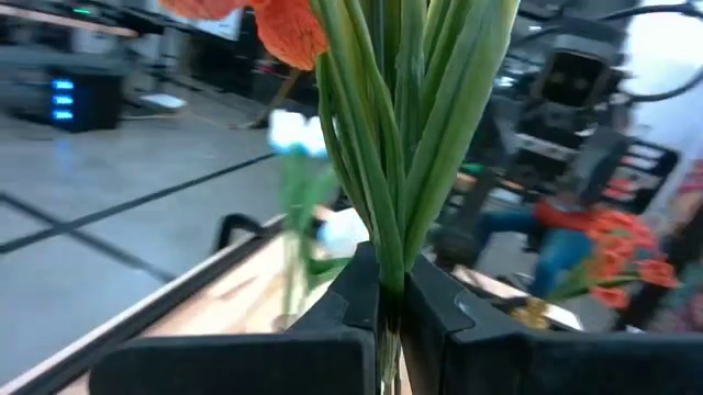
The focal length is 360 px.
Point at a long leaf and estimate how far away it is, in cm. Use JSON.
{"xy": [484, 37], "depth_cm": 7.7}
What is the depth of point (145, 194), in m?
2.40
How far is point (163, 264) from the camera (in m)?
1.84
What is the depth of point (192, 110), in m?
4.54
